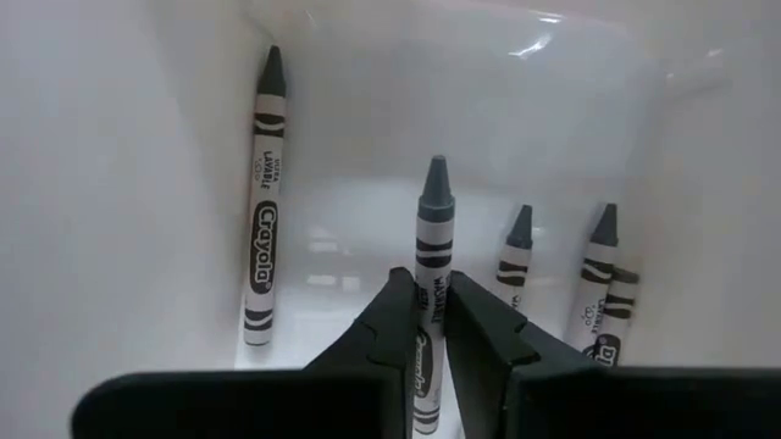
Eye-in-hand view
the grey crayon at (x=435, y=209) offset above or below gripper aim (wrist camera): Up: 2.4 cm
